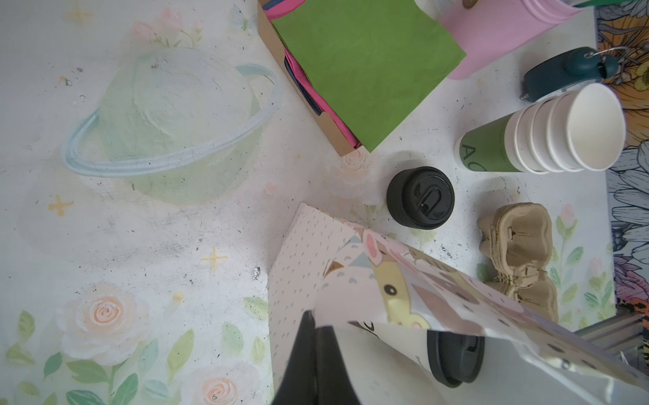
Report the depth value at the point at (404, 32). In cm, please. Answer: 32.1
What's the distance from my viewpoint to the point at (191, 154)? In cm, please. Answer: 30.5
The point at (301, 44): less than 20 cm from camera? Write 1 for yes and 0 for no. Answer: 0
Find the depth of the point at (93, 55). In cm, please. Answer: 28.0
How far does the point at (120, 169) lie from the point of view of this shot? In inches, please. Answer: 11.3
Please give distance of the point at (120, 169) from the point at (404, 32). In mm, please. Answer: 417
